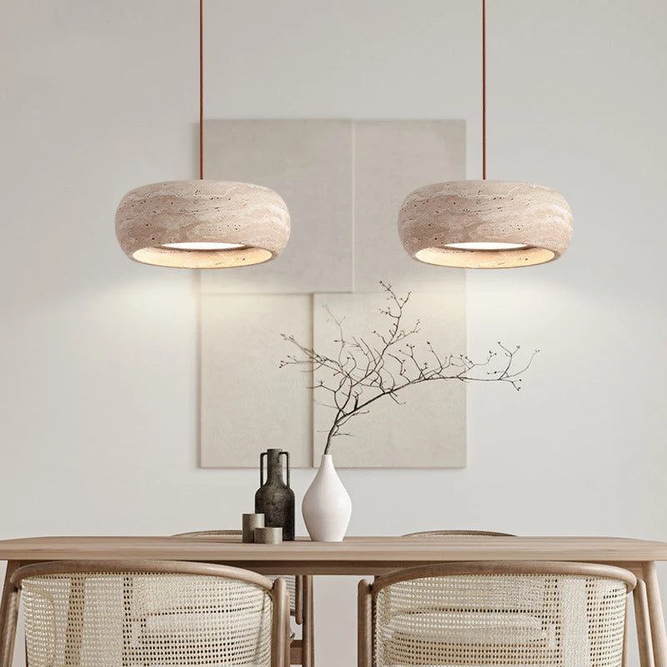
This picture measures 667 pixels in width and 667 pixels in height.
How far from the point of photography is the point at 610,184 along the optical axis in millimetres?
4027

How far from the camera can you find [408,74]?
4074 mm

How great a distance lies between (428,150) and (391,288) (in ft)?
2.00

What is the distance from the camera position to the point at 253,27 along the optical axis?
13.5 ft

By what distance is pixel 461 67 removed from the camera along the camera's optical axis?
4074mm

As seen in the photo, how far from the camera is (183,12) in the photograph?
4117 mm

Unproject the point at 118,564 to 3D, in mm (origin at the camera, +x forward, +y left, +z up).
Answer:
(1931, 433, -465)

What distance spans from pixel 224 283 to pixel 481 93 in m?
1.36

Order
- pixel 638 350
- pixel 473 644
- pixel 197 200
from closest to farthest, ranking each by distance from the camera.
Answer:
pixel 473 644 → pixel 197 200 → pixel 638 350

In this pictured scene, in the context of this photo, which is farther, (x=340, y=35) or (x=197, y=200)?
(x=340, y=35)

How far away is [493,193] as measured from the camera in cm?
252

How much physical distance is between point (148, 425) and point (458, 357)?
1312mm

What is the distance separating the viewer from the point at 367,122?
4.05 metres

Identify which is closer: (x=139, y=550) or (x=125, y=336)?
(x=139, y=550)

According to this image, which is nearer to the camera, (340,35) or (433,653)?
(433,653)

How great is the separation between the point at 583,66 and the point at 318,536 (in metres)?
2.41

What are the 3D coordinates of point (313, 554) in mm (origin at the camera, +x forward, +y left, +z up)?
(2443, 50, -565)

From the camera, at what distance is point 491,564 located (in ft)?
6.32

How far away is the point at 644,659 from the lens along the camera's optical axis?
250 cm

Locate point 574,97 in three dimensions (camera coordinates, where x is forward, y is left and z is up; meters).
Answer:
(4.07, -1.02, 1.00)

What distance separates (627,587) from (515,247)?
1137 mm

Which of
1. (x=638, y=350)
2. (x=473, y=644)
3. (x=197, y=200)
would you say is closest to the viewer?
(x=473, y=644)

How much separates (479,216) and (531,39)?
1.90 m
